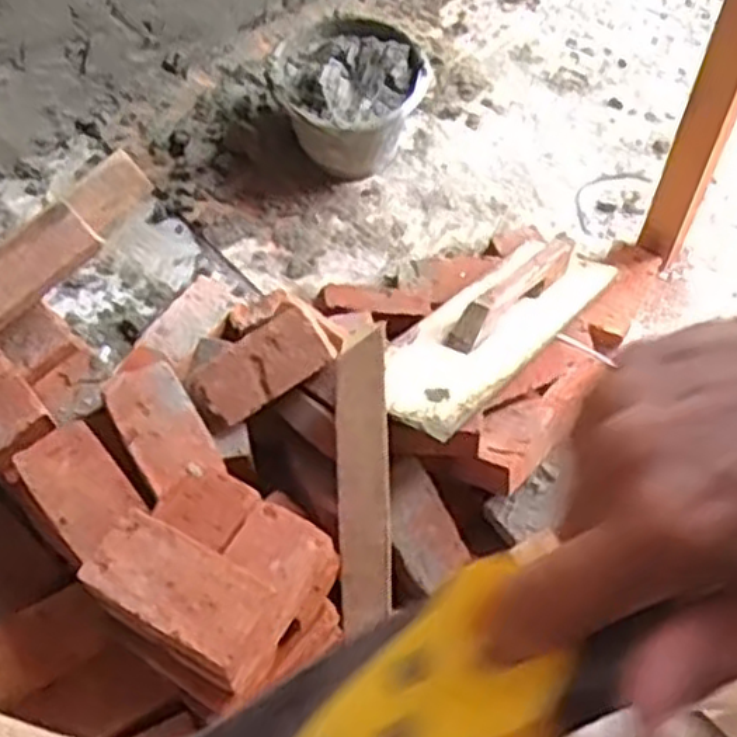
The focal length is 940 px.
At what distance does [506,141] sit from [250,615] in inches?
38.91

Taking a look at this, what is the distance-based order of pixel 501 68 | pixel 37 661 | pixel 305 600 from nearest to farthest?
1. pixel 305 600
2. pixel 37 661
3. pixel 501 68

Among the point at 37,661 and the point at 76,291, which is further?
the point at 76,291

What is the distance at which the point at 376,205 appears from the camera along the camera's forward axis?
1470 mm

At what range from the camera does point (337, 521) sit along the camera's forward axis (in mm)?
1055

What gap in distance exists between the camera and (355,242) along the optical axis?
144.1 cm

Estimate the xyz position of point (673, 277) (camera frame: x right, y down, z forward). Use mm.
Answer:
(458, -137, 1404)

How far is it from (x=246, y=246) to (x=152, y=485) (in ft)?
1.852

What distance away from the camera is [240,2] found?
1.555 metres

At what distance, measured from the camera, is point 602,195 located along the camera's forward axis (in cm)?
147.3

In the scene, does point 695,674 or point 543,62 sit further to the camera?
point 543,62

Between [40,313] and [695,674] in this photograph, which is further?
[40,313]

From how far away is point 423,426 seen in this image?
1.032 m

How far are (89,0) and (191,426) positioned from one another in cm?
75.0

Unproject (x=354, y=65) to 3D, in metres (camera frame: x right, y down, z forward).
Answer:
(-0.021, -0.454, 1.399)

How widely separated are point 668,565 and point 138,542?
659mm

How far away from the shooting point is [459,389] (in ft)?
3.587

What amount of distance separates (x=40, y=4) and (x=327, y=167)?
0.479m

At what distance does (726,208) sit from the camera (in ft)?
4.866

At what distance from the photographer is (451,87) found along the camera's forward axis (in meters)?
1.579

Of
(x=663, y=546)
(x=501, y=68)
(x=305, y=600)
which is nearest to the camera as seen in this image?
(x=663, y=546)

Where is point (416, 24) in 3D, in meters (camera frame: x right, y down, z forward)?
(0.084, -0.607, 1.645)

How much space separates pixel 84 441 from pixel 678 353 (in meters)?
0.795
